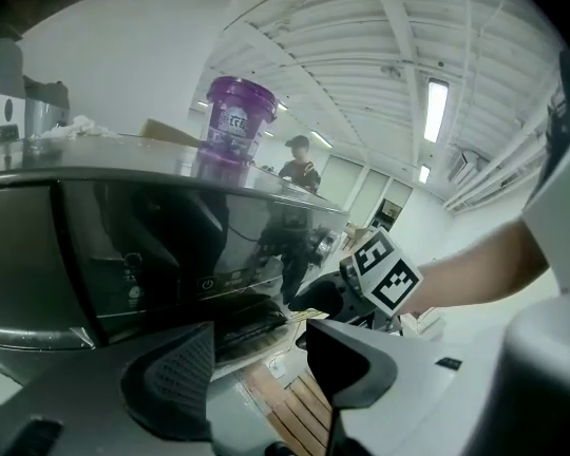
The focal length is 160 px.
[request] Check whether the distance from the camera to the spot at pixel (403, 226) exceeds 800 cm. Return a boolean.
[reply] False
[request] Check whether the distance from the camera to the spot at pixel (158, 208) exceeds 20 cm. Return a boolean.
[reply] False
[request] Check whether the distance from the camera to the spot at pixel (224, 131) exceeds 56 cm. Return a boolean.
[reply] False
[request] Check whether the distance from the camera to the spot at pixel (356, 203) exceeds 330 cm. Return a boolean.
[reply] True
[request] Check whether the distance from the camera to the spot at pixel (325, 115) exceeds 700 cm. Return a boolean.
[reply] False
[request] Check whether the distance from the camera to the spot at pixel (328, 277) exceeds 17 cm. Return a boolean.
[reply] True
